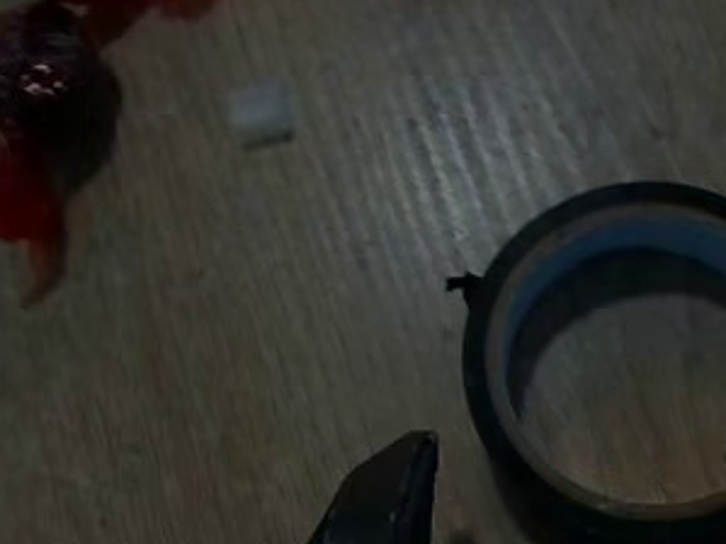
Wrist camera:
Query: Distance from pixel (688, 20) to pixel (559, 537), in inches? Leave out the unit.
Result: 3.1
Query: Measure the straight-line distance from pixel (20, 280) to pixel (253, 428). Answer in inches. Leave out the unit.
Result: 1.7
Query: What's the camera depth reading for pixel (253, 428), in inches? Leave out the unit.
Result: 5.4
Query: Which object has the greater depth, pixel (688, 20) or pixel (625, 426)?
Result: pixel (688, 20)
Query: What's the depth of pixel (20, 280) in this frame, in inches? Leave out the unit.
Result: 6.1
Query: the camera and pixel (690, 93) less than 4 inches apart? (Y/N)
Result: N
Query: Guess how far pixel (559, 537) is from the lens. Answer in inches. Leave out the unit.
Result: 4.8
